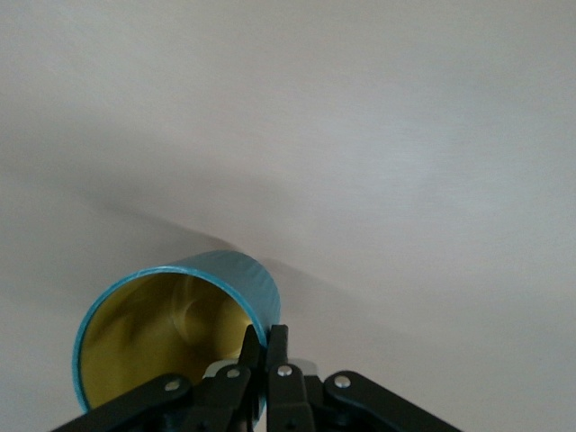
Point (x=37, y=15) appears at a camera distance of 0.236 m.
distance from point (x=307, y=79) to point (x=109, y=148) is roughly 0.151 m
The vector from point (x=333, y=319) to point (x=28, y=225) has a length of 0.242 m.
